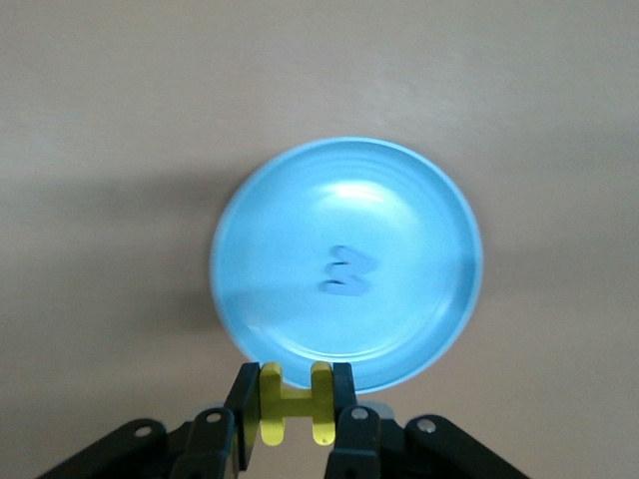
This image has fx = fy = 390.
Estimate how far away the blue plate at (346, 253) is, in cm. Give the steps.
True size ≈ 19.9 cm
Opposite edges: (212, 251), (480, 275)
Apparent size = √((480 - 212)² + (275 - 251)²) = 269 px
Depth = focal length × true size / apparent size = 390 × 19.9 / 269 = 28.9 cm
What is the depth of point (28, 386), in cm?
31.6
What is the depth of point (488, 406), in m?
0.344
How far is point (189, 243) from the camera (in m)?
0.298
